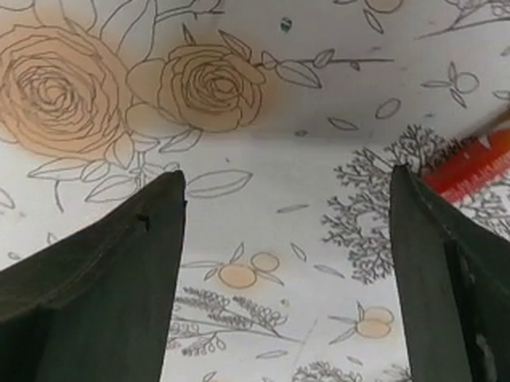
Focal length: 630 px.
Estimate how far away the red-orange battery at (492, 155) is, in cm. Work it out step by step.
True size ≈ 1.1 cm
Opposite edges: (479, 136), (503, 172)
Apparent size = √((503 − 479)² + (172 − 136)²) = 43 px
Depth = focal length × true size / apparent size = 630 × 1.1 / 43 = 16.1 cm
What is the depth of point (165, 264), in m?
0.12
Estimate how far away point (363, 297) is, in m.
0.20
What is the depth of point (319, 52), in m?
0.15
